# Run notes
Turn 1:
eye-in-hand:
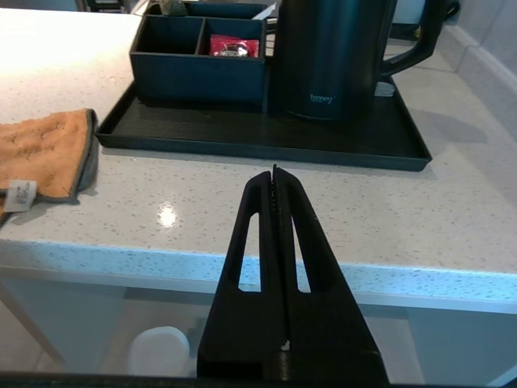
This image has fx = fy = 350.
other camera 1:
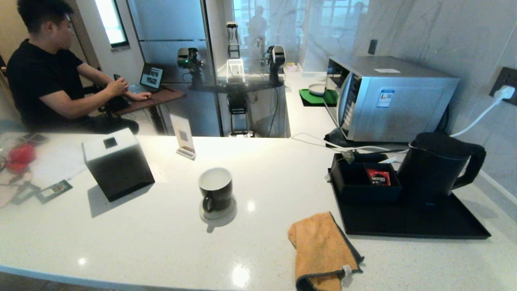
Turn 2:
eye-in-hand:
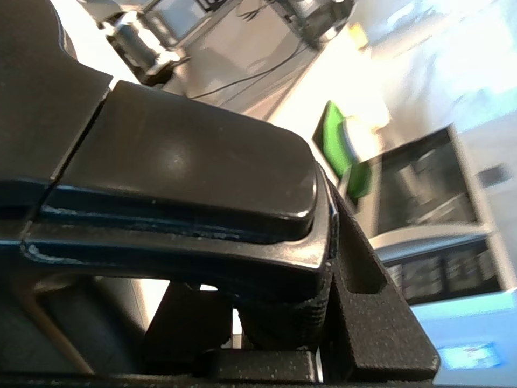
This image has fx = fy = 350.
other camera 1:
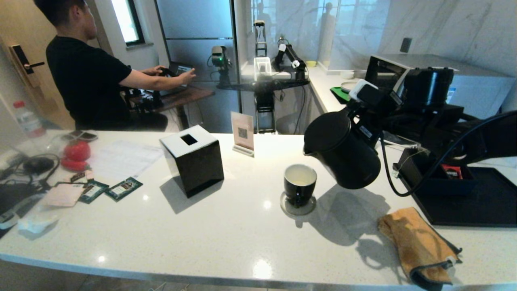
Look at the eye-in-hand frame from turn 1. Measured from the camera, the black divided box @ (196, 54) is 17 in away.
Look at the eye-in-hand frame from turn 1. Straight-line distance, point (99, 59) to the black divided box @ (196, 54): 7 in.
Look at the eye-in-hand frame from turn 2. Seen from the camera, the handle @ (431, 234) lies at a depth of 21 in.
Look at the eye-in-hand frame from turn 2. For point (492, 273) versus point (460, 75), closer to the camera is point (492, 273).
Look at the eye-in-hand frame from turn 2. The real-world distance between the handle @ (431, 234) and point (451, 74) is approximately 45 in.
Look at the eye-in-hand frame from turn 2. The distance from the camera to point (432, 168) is 29 in.
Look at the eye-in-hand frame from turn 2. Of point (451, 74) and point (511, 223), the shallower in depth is point (511, 223).
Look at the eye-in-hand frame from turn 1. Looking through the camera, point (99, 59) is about 20 in away.
